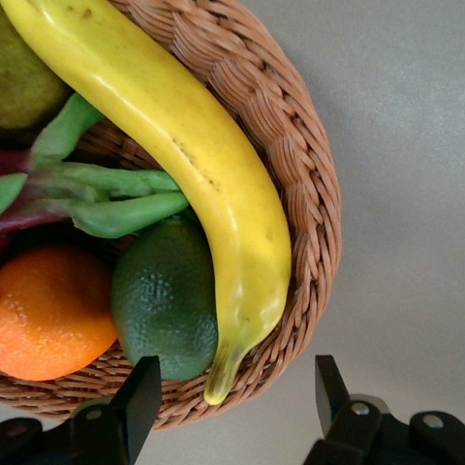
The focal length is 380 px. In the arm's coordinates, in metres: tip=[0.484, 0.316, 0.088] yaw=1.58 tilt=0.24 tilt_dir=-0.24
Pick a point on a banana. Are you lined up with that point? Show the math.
Banana: pixel (182, 164)
Going straight down, the gripper lands at: (237, 370)
Error right in the image ≈ -0.024 m
Error up in the image ≈ 0.085 m
Image right, in the arm's axes = (cos(yaw), sin(yaw)) = (cos(1.58), sin(1.58)) = (-0.009, 1.000)
Image up, in the arm's axes = (-sin(yaw), cos(yaw)) = (-1.000, -0.009)
Move = error right · image right + error up · image up = -0.024 · (-0.009, 1.000) + 0.085 · (-1.000, -0.009) = (-0.085, -0.025) m
Goal = tip + move = (0.484, 0.316) + (-0.085, -0.025) = (0.399, 0.291) m
Length of the move = √((-0.085)² + (-0.025)²) = 0.089 m
Lined up (within 0.02 m)? 0.089 ≥ 0.02, so no
